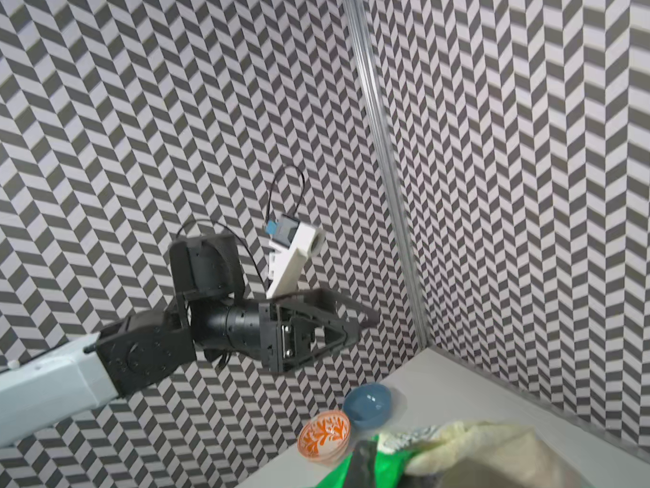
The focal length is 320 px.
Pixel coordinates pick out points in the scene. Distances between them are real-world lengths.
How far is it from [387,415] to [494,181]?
0.509 metres

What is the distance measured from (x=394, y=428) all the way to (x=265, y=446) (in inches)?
12.01

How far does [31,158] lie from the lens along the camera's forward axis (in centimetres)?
54.8

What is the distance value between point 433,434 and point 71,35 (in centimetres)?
71.8

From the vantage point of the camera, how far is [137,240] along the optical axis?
610 millimetres

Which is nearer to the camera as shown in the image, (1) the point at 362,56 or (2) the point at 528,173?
(2) the point at 528,173

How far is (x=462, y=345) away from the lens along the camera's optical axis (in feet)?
2.451

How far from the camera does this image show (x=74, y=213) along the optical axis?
0.572 metres

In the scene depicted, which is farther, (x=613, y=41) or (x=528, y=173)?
(x=528, y=173)

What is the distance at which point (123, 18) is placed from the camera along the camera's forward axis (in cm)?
58.4

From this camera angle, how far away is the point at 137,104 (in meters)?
0.599

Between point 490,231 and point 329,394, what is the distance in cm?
53.5

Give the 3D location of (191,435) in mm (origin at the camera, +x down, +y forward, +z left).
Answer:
(368, 665, 269)

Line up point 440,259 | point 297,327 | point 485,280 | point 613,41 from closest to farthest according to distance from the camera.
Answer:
point 297,327, point 613,41, point 485,280, point 440,259

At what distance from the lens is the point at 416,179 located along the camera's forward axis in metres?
0.726

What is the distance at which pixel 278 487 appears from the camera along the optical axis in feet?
2.060

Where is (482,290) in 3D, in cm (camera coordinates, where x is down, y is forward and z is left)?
(9.3, 64.1, -33.7)

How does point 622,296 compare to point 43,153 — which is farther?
point 43,153

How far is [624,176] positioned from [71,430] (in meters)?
0.926

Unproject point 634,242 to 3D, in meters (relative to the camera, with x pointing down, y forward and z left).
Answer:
(-0.003, 0.382, -0.413)

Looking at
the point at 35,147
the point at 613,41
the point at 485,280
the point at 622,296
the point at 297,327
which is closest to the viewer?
the point at 297,327

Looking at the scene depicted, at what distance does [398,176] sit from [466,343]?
41.2 cm

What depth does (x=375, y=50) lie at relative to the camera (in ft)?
2.369
